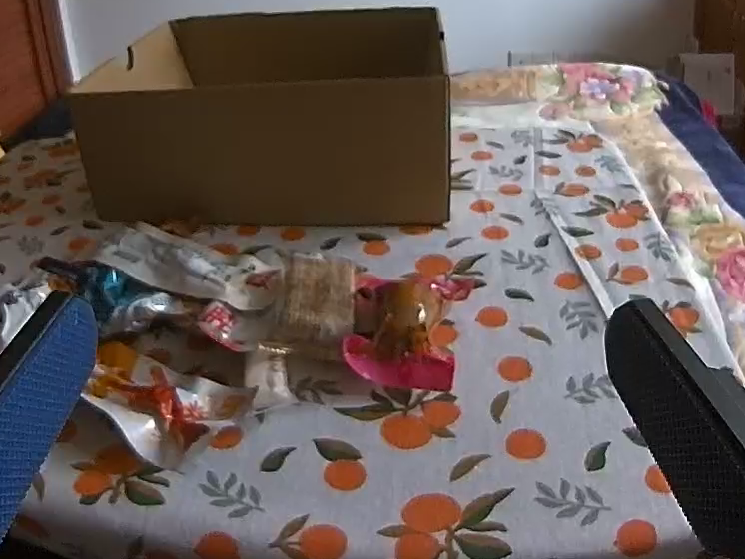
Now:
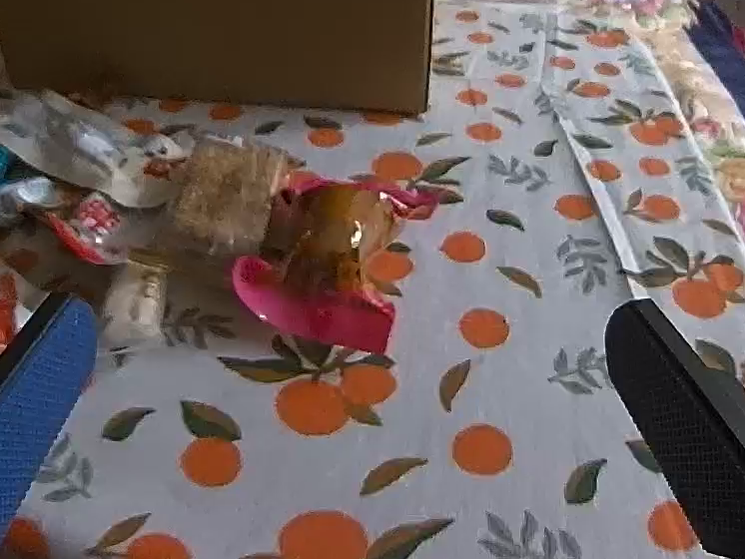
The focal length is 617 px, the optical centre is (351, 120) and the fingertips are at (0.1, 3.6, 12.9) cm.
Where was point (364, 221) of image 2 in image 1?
[426, 305]
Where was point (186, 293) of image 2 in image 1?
[300, 368]
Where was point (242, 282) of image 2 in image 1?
[349, 355]
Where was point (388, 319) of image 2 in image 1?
[451, 369]
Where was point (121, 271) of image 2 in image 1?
[251, 356]
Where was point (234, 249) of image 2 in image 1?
[336, 333]
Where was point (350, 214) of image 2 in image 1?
[415, 300]
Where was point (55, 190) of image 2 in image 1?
[175, 301]
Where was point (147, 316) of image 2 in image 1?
[280, 385]
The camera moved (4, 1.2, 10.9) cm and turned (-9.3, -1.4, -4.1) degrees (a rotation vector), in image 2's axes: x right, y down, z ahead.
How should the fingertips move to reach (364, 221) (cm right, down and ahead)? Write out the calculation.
Match in image 1: (426, 305)
Lens distortion: small
Without the rotation = (426, 305) rotated by (9.3, 1.4, 4.1) degrees = (429, 206)
Disparity in x = 429 - 364 = 65 px
Pixels from centre = 429 - 351 = 78 px
Depth = (focal length * move right - pixels from centre * move ahead) / disparity = (617 * 4 - 78 * 10.9) / 65 = (2468 - 850.2) / 65 = 1617.8 / 65 = 24.9 cm
Right of the camera = (x - centre x) * depth / focal length = (364 - 351) * 24.9 / 617 = 0.5 cm
Down from the camera = (y - centre y) * depth / focal length = (221 - 120) * 24.9 / 617 = 4.1 cm
From the fingertips = (right, down, depth) - fingertips = (0.5, 4.1, 24.9) - (0.1, 3.6, 12.9) = (0.4, 0.5, 12.0) cm
Would closing now pinch that exact spot? no
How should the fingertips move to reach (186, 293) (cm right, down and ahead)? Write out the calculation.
Match in image 1: (300, 368)
Lens distortion: noticeable, but triangulation still works here
Without the rotation = (300, 368) rotated by (9.3, 1.4, 4.1) degrees = (304, 254)
Disparity in x = 304 - 186 = 118 px
Pixels from centre = 304 - 351 = -47 px
Depth = (focal length * move right - pixels from centre * move ahead) / disparity = (617 * 4 - (-47) * 10.9) / 118 = (2468 - (-512.3)) / 118 = 2980.3 / 118 = 25.3 cm
Right of the camera: about -7.2 cm
Down from the camera: about 7.5 cm
From the fingertips = (right, down, depth) - fingertips = (-7.2, 7.5, 25.3) - (0.1, 3.6, 12.9) = (-7.3, 3.9, 12.4) cm
Would closing now pinch that exact spot? no
